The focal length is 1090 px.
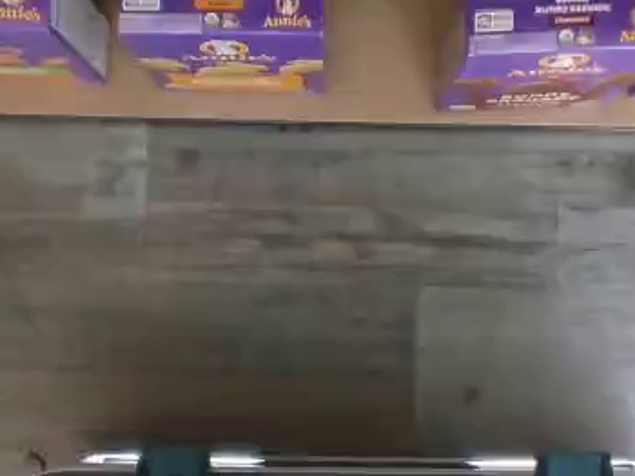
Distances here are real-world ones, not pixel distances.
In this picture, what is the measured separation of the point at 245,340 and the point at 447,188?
0.226m

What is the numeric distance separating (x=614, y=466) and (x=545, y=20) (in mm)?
283

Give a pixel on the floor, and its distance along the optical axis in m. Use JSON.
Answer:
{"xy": [245, 271], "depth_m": 0.981}

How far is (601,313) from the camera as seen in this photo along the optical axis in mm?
975

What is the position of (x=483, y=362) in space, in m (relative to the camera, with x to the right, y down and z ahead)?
(0.149, 0.111, 0.975)

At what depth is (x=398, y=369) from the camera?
97.6 cm

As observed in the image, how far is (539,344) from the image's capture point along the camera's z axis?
0.975 m

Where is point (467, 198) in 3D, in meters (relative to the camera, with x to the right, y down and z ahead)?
(0.133, -0.034, 0.981)

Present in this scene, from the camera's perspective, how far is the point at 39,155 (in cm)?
98.7

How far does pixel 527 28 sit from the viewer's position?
28.13 inches

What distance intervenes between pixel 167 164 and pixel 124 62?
106 mm

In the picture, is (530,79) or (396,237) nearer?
(530,79)

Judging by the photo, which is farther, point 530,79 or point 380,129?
point 380,129

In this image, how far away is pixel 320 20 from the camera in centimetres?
72.3

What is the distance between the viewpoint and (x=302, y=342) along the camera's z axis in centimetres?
97.8

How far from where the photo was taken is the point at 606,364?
0.974 meters

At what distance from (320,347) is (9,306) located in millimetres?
283
